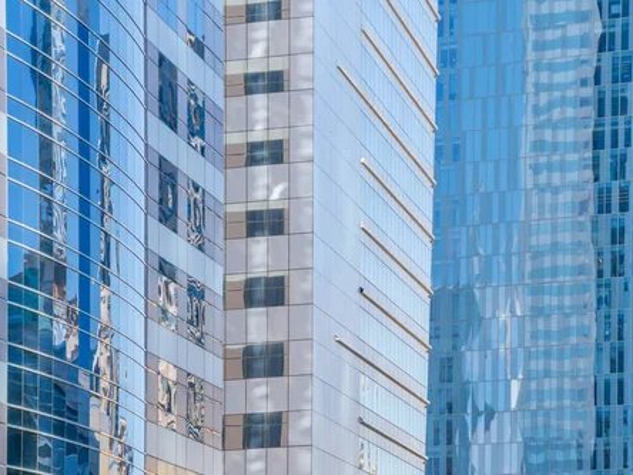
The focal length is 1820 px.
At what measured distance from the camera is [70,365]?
222 ft

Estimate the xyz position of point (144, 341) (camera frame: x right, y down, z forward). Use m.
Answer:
(-7.28, 4.41, 77.39)

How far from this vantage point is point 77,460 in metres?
67.9

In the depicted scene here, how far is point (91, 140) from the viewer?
233 feet

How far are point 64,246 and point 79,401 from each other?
229 inches

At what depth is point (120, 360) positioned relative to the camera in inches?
2873

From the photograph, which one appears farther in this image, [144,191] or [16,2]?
[144,191]

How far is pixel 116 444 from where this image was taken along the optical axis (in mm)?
71778

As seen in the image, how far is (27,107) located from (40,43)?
8.63 ft

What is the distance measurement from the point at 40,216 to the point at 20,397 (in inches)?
272

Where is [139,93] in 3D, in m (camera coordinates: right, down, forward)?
(-7.48, -6.07, 77.02)

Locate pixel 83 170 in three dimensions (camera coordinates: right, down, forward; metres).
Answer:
(-8.97, -2.58, 70.30)

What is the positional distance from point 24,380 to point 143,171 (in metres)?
16.0

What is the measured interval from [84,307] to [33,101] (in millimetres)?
8382

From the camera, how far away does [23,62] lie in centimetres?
6551

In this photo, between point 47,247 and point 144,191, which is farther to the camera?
point 144,191

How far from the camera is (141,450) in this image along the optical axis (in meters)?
75.2

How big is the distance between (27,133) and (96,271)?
7343 millimetres

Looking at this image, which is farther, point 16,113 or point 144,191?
point 144,191

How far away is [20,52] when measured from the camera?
65326 millimetres

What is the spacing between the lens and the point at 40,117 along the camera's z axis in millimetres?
66880
